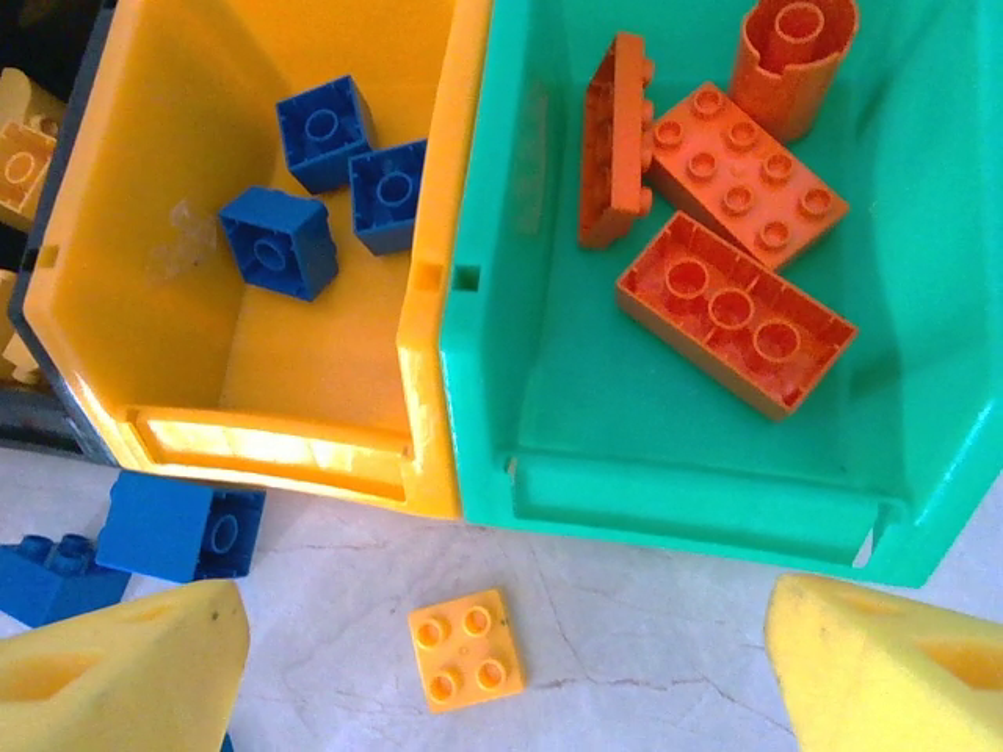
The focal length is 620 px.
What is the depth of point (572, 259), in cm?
21.9
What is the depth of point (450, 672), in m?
0.190
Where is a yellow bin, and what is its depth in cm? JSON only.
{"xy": [210, 376], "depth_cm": 23.0}
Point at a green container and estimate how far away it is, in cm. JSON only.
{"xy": [593, 434], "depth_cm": 20.5}
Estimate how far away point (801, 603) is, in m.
0.083
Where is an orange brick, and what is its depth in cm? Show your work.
Location: (723, 171)
Opposite edges: (663, 117), (807, 247)
Size in pixels = √((807 - 663)² + (247 - 117)²) = 194 px
Physical size ≈ 6.2 cm
Depth = focal length × physical size / size in pixels = 620 × 6.2 / 194 = 19.8 cm
